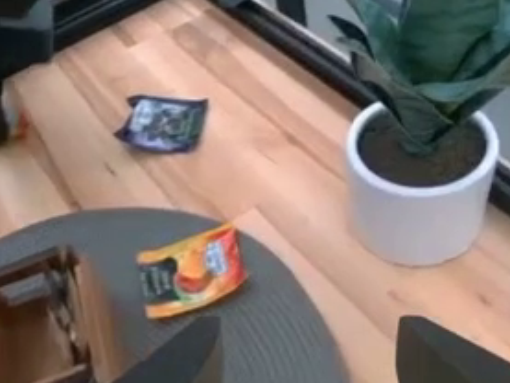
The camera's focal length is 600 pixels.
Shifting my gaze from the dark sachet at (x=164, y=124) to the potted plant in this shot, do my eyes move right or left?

Right.

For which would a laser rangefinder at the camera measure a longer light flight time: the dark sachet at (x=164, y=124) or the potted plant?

The dark sachet.

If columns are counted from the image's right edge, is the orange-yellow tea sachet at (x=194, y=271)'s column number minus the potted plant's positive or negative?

Positive.

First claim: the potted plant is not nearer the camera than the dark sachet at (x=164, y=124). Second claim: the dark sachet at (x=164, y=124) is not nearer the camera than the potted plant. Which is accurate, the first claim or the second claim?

The second claim.

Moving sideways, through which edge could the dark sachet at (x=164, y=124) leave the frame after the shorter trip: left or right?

Left.

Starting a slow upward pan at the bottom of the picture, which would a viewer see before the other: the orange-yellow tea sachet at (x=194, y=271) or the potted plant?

The orange-yellow tea sachet.

